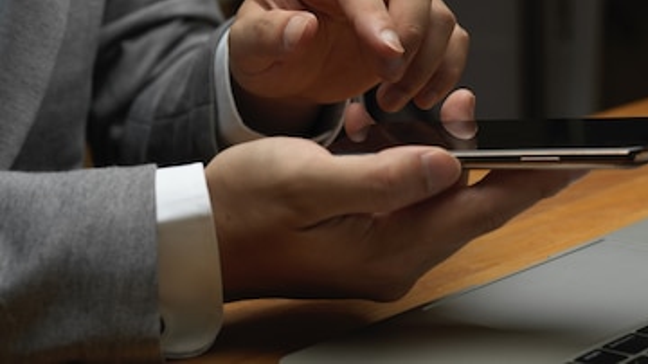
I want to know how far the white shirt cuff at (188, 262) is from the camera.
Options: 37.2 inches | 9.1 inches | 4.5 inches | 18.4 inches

37.2 inches

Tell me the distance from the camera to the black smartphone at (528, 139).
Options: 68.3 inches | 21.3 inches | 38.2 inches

38.2 inches

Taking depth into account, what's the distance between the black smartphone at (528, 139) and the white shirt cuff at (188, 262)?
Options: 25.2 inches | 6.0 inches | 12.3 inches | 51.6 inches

6.0 inches

